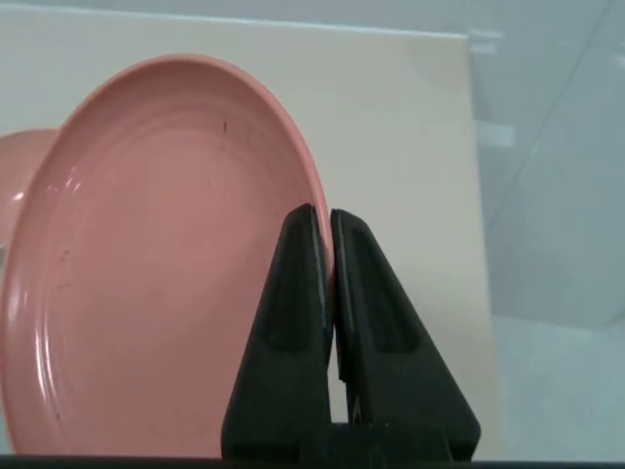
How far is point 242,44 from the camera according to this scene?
2.083ft

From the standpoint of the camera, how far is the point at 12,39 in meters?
0.68

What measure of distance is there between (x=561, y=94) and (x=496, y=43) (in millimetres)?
137

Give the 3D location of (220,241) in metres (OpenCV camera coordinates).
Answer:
(-0.034, 0.002, 0.156)

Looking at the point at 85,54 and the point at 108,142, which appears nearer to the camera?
the point at 108,142

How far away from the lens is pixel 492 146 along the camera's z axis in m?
0.75

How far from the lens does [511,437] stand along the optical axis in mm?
1061

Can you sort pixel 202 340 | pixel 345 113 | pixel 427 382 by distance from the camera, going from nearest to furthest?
pixel 427 382 → pixel 202 340 → pixel 345 113

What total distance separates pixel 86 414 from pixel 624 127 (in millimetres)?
809

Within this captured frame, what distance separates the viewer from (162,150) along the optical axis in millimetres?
169

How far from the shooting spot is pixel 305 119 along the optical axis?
21.65 inches

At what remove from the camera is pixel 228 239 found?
0.15m

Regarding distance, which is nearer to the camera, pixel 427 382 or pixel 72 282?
pixel 427 382

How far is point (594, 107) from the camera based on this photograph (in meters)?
0.67

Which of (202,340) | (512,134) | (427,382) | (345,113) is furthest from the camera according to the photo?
(512,134)

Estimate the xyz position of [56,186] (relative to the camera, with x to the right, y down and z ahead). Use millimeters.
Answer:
(-112, -21, 181)

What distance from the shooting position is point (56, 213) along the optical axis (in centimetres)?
18.3

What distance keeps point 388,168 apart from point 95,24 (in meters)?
0.55

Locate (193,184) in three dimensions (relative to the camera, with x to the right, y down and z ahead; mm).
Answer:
(-47, -20, 164)

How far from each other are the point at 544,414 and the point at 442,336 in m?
0.93

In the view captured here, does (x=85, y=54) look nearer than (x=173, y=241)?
No

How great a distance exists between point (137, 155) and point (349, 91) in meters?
0.46

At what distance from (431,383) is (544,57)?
68.5cm
